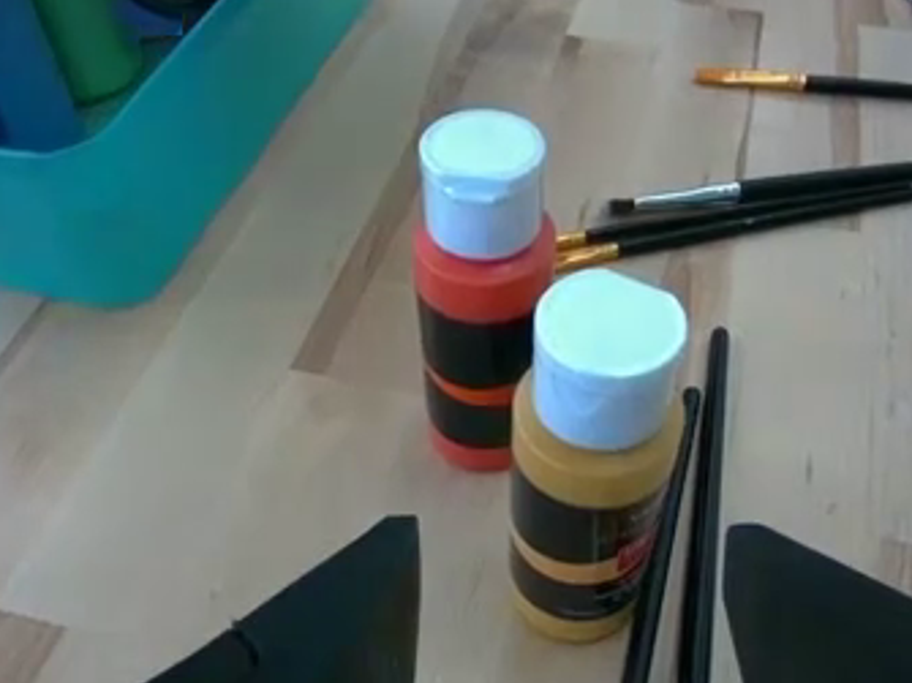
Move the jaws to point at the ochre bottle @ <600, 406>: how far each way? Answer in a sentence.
The alignment correction needed for the ochre bottle @ <600, 406> in the end effector's frame is 0.3 in to the right and 0.0 in up.
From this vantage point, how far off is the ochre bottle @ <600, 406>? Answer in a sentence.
Along the camera's viewing axis, the ochre bottle @ <600, 406> is 6.2 in out.
